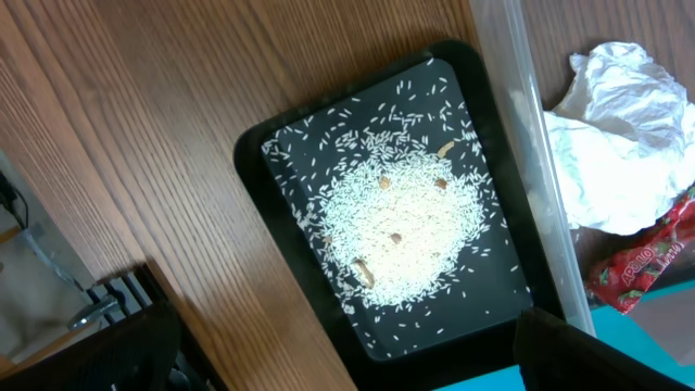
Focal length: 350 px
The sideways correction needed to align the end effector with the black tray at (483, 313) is 0.13 metres to the right.
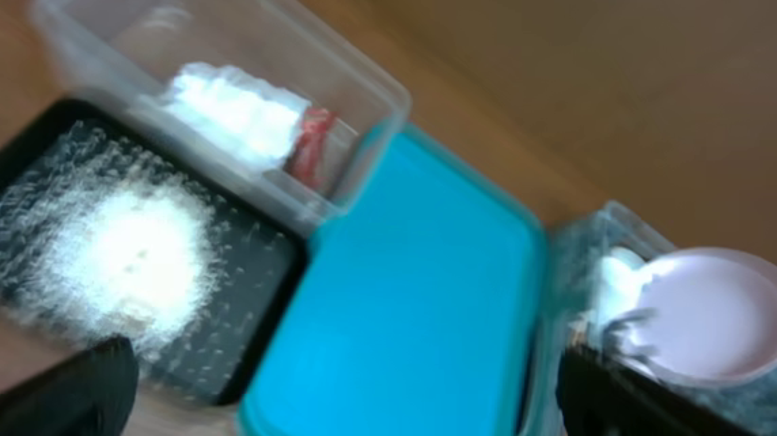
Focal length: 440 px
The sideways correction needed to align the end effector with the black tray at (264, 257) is 0.09 metres to the left.
